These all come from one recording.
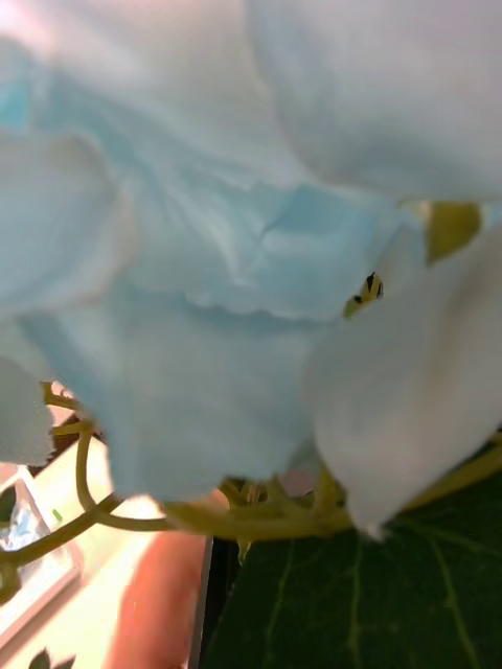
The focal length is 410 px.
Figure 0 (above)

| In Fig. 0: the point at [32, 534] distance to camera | 29.4 inches |
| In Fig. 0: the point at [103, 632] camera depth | 23.4 inches |
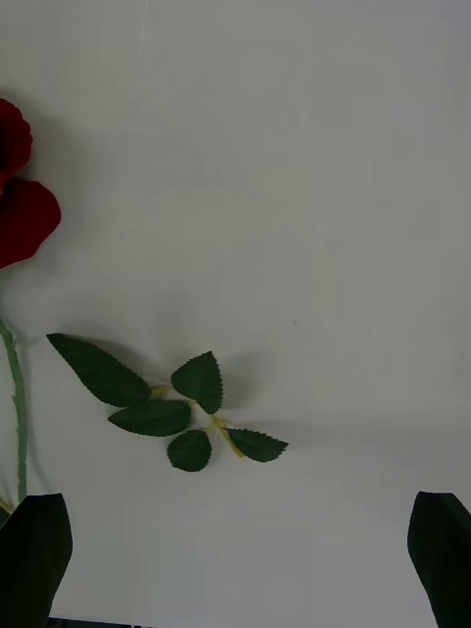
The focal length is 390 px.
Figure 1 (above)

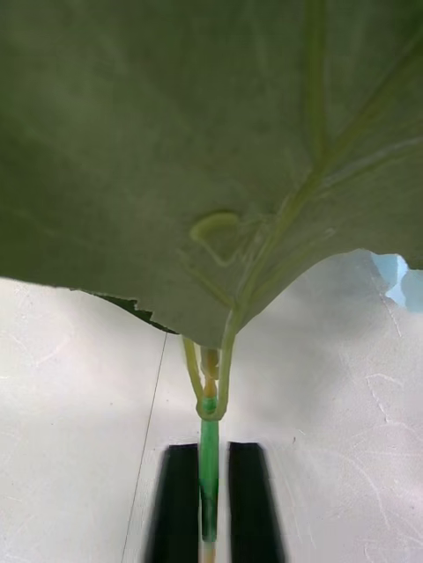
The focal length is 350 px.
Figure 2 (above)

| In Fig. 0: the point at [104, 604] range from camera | 24.9 inches |
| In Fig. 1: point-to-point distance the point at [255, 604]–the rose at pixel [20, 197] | 13.6 inches |
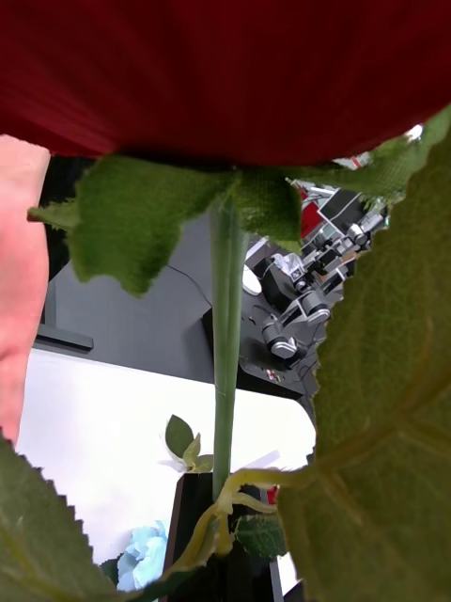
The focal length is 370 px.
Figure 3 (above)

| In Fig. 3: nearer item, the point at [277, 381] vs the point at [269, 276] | the point at [277, 381] |
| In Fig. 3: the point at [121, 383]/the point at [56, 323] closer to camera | the point at [121, 383] |
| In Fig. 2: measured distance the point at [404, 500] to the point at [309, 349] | 2.5 inches |
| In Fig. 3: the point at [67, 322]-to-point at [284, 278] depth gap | 101.0 inches |
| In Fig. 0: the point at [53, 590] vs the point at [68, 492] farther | the point at [68, 492] |
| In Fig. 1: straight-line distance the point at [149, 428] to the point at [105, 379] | 1.8 inches |
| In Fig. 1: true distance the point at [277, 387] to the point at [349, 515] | 4.3 inches |
